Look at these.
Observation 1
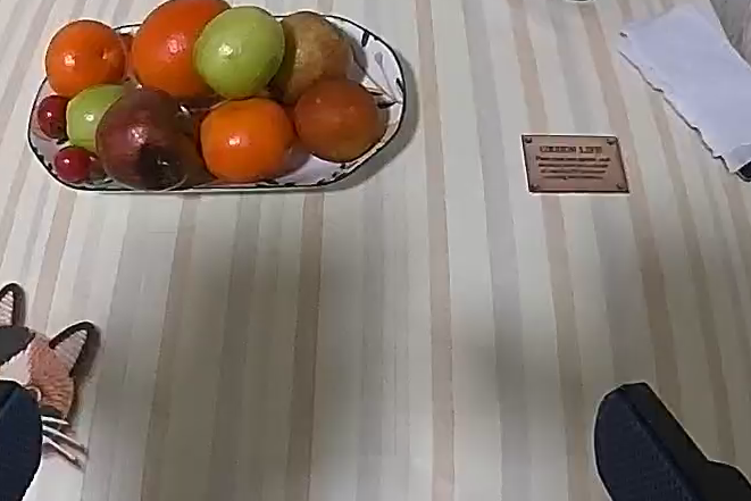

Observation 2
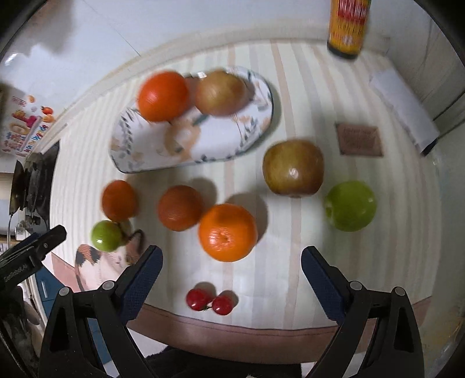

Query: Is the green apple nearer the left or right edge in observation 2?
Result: right
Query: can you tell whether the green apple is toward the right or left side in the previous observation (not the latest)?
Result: left
